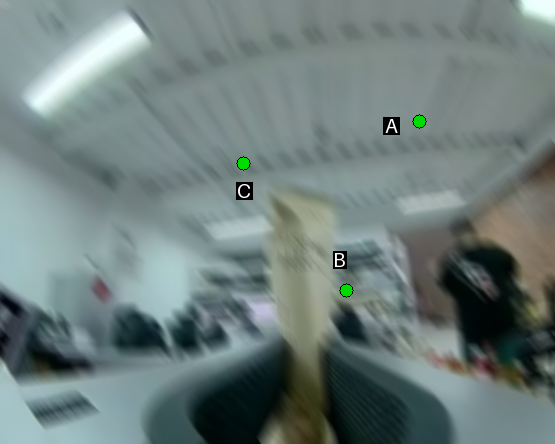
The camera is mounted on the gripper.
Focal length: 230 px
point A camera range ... 322 centimeters
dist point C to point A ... 334 centimeters
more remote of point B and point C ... point B
